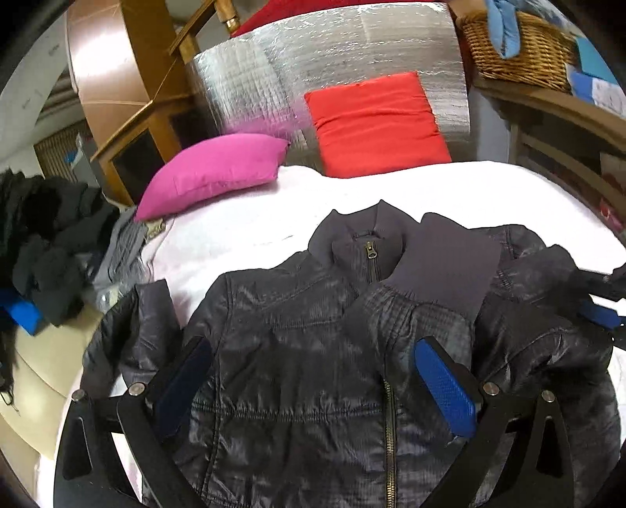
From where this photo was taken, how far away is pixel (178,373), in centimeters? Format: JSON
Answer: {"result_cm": 8.0}
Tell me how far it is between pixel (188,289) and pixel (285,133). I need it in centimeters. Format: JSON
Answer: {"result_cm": 67.7}
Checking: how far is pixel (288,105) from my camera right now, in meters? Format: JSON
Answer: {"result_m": 0.720}
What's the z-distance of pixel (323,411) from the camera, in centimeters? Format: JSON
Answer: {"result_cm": 18.6}
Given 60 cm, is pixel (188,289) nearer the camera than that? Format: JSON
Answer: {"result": true}
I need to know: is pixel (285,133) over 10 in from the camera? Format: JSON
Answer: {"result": true}
